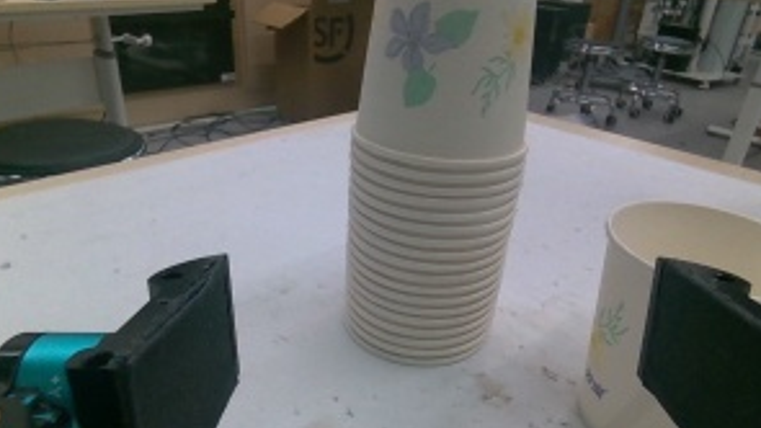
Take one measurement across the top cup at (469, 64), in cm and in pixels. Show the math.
Actual size ≈ 5.7 cm
Opposite edges: (367, 56), (527, 70)
Size in pixels = sqrt((527 - 367)^2 + (70 - 56)^2) = 161 px
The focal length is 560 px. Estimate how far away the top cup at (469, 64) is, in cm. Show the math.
Distance from the camera = focal length * actual size / size in pixels = 560 * 5.7 / 161 = 19.8 cm
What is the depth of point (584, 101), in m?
3.301
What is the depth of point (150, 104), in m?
2.517
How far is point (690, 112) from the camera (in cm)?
349.9
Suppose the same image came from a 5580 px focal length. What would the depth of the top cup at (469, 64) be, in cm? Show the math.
Distance from the camera = focal length * actual size / size in pixels = 5580 * 5.7 / 161 = 197.6 cm
